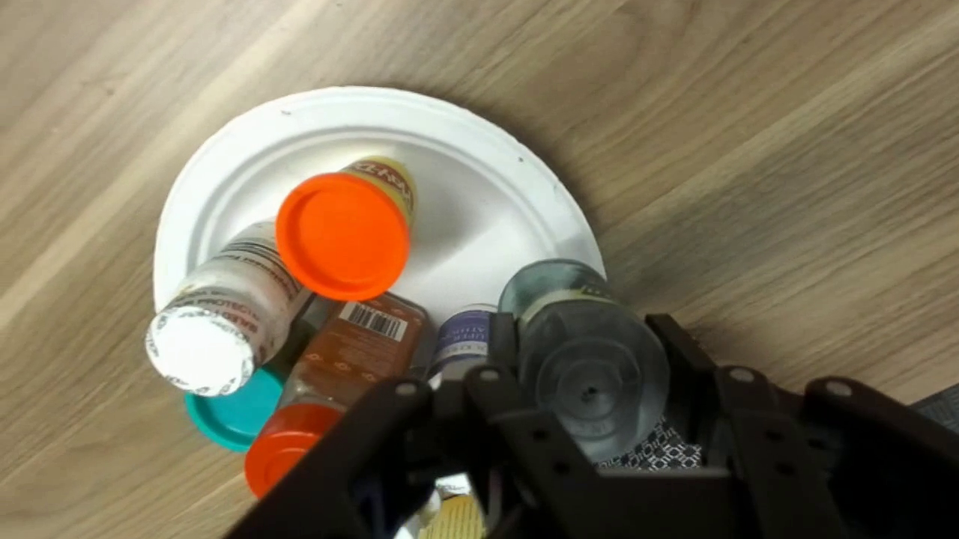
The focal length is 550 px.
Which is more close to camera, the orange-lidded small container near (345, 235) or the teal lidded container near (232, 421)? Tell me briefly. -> The orange-lidded small container.
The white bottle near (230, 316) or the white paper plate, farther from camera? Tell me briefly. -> The white paper plate lies farther out.
